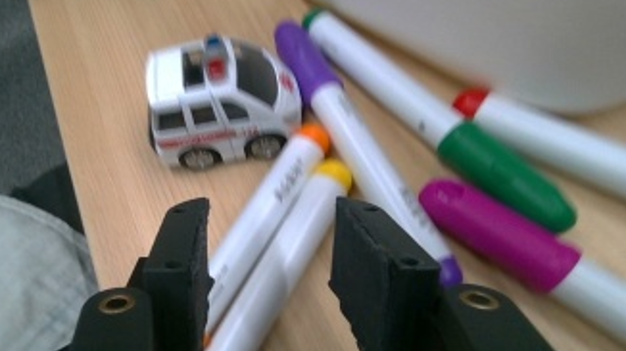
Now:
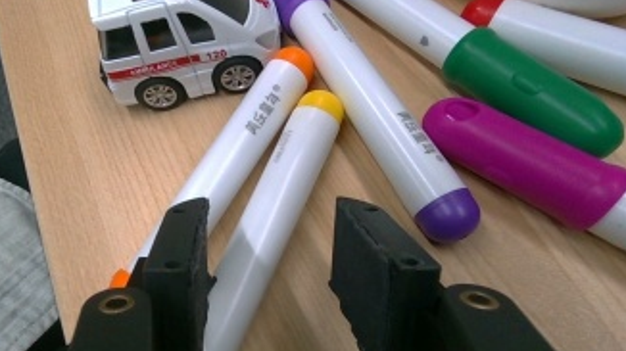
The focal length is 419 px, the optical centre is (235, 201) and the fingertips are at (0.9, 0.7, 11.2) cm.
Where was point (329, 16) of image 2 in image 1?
[343, 101]
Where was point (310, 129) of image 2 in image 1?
[323, 194]
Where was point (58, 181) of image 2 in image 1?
[110, 228]
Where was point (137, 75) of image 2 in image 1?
[182, 145]
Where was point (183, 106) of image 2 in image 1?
[218, 168]
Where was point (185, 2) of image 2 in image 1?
[227, 93]
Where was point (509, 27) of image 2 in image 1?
[492, 119]
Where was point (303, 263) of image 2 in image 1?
[312, 300]
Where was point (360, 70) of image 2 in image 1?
[368, 149]
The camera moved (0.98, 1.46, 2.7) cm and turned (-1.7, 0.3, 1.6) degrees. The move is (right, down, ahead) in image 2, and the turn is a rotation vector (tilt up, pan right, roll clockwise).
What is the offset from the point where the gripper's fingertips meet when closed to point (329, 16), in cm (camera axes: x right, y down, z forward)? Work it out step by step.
In image 1: (343, 101)
Lens distortion: small
Corrected for the turn = (343, 101) rotated by (1.7, -0.3, -1.6) degrees = (338, 85)
Shift in y = 85 - 16 = 69 px
Pixels from centre = 85 - 201 = -116 px
Depth = (focal length * move down - pixels from centre * move ahead) / shift = (419 * 1.46 - (-116) * 2.7) / 69 = (611.74 - (-313.2)) / 69 = 924.94 / 69 = 13.4 cm
Right of the camera = (x - centre x) * depth / focal length = (329 - 235) * 13.4 / 419 = 3.0 cm
Down from the camera = (y - centre y) * depth / focal length = (16 - 201) * 13.4 / 419 = -5.9 cm
Offset = (right, down, depth) - fingertips = (3.0, -5.9, 13.4) - (0.9, 0.7, 11.2) = (2.1, -6.6, 2.2) cm
Would closing now pinch that exact spot? no
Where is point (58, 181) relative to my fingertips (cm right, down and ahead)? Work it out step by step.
In image 1: (110, 228)
Lens distortion: small
Corrected for the turn = (110, 228) rotated by (1.7, -0.3, -1.6) degrees = (108, 219)
Shift in x = 108 - 58 = 50 px
Pixels from centre = 108 - 235 = -127 px
Depth = (focal length * move right - pixels from centre * move ahead) / shift = (419 * 0.98 - (-127) * 2.7) / 50 = (410.62 - (-342.9)) / 50 = 753.52 / 50 = 15.1 cm
Right of the camera = (x - centre x) * depth / focal length = (58 - 235) * 15.1 / 419 = -6.4 cm
Down from the camera = (y - centre y) * depth / focal length = (181 - 201) * 15.1 / 419 = -0.7 cm
Offset = (right, down, depth) - fingertips = (-6.4, -0.7, 15.1) - (0.9, 0.7, 11.2) = (-7.3, -1.4, 3.9) cm
Would closing now pinch that exact spot? no
